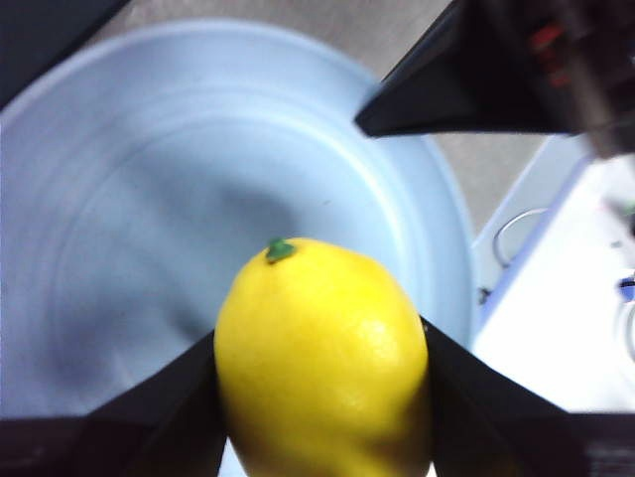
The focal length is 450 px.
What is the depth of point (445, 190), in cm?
25.7
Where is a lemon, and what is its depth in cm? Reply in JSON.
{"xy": [320, 352], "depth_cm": 9.1}
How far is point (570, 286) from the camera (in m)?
0.364
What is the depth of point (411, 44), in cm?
36.9
